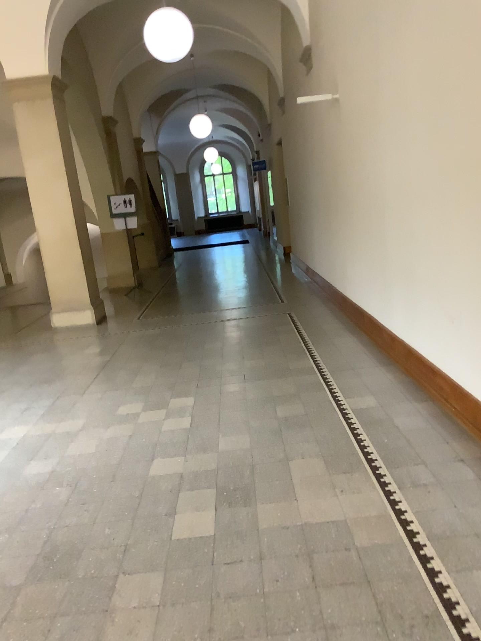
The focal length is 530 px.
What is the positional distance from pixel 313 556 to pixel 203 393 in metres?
2.14

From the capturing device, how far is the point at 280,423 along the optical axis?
11.5 ft

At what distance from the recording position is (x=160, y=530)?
2482mm

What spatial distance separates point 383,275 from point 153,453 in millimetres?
2431

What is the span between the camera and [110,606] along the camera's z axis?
80.3 inches

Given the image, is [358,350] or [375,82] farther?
[358,350]

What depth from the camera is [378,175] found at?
4.30 m

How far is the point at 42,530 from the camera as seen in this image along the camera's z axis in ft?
8.48

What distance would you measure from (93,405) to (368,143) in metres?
3.13

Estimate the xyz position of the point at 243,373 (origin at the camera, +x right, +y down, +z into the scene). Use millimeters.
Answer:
(31, 515, 4590)

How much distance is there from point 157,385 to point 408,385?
201 centimetres

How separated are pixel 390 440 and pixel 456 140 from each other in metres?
1.72

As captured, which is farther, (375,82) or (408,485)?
(375,82)

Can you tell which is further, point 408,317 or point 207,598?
point 408,317

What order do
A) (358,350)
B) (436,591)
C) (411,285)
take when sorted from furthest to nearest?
(358,350), (411,285), (436,591)

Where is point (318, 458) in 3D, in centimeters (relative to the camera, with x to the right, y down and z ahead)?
(44, 82, 300)

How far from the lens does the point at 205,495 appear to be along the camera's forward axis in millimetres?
2738

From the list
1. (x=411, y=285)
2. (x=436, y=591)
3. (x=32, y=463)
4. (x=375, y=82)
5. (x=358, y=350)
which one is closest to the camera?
(x=436, y=591)

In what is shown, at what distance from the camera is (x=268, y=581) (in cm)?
208

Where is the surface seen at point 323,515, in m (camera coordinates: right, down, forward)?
(0.39, 0.94, 2.45)

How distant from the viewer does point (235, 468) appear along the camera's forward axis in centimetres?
299

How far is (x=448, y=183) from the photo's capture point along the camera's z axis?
3.04 m

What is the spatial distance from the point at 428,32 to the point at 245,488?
2768mm
